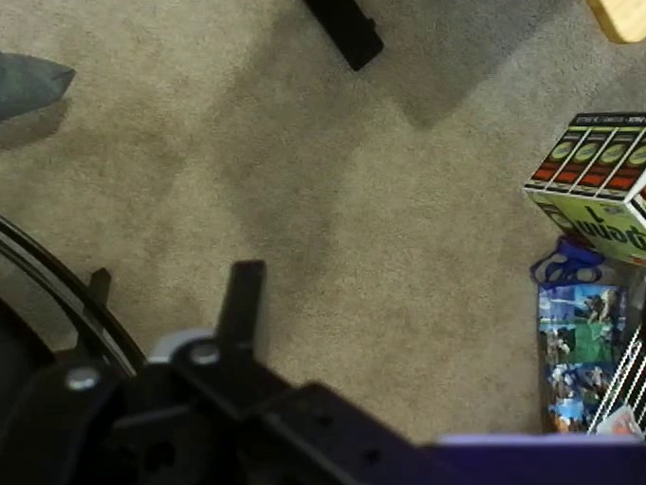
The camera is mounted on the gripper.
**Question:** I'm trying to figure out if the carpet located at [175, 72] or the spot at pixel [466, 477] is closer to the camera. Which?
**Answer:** The spot at pixel [466, 477] sits closer.

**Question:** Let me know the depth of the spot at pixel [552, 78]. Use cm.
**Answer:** Roughly 153.5 cm from the viewpoint.

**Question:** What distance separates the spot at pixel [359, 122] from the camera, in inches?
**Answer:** Maybe 54.9 in.

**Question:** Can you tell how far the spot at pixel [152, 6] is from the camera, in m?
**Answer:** Close to 1.220 m.

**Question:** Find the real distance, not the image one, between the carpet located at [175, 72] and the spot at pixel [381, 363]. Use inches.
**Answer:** Around 29.0 in, point to point.

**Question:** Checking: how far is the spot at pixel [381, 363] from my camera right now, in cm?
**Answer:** Roughly 150.5 cm.

